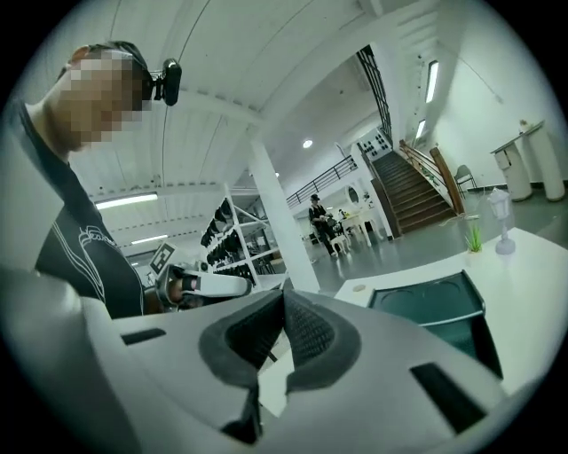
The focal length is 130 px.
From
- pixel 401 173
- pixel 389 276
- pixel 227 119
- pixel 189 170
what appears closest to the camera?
pixel 389 276

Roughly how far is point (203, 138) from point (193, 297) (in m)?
2.285

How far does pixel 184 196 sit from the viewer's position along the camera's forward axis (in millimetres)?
2723

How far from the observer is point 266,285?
1.617 m

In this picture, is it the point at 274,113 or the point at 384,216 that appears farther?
the point at 384,216

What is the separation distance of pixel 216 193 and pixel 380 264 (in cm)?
354.7

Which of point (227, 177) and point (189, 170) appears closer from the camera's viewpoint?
point (189, 170)

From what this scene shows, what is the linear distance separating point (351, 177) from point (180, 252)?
6.864 metres

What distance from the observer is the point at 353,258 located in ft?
8.031

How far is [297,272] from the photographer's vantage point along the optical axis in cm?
162.8

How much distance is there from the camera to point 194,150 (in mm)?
1739

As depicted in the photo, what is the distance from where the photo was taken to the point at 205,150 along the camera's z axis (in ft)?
6.053

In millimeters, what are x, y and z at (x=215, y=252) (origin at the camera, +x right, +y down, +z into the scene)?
(-1188, 479, 2145)

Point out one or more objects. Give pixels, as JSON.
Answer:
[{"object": "box", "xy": [434, 305]}]

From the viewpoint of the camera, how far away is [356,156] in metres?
2.739

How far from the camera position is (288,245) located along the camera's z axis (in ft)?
5.427

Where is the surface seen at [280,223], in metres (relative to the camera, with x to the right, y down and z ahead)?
(-0.037, -0.010, 1.686)

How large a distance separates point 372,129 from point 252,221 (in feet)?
27.469
